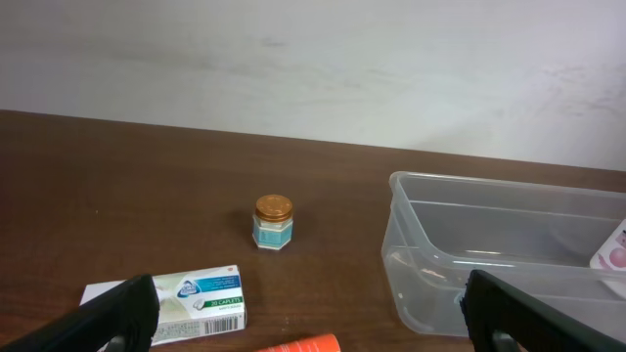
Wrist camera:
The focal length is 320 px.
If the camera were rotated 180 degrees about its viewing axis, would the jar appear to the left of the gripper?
No.
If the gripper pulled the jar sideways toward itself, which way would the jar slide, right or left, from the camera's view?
Right.
